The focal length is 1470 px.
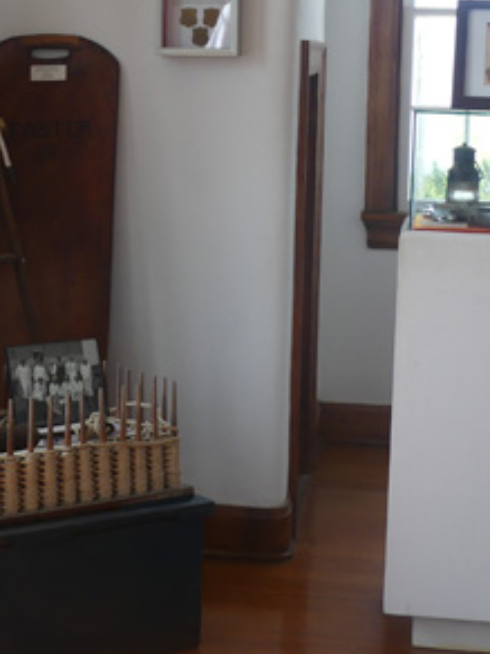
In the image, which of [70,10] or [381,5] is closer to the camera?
[70,10]

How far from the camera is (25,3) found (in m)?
4.23

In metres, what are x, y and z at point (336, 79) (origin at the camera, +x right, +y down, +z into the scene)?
(0.35, -0.95, 5.63)

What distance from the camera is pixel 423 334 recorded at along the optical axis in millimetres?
3636

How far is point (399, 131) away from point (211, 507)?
7.91ft

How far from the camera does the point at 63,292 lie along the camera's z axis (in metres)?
4.27

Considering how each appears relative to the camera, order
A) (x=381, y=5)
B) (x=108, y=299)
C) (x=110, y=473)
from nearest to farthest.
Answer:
(x=110, y=473), (x=108, y=299), (x=381, y=5)

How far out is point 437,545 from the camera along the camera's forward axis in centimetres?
372

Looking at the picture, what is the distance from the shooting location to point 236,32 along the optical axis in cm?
412

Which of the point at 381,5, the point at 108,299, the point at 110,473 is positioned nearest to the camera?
the point at 110,473

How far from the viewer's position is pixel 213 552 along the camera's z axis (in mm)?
4388

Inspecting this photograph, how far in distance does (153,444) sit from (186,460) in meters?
0.73

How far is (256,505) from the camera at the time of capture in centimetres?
436

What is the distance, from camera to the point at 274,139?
420 cm

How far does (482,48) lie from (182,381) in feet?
4.24

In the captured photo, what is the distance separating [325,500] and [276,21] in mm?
1719

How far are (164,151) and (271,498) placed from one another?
3.46ft

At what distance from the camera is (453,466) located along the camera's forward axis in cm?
369

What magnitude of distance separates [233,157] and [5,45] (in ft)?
2.43

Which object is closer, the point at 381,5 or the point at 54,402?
the point at 54,402

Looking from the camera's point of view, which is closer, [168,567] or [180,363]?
[168,567]

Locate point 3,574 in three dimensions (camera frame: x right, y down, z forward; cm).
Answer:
(-55, 56, 340)

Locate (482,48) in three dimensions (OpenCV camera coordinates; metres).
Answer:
(0.65, -0.76, 4.02)
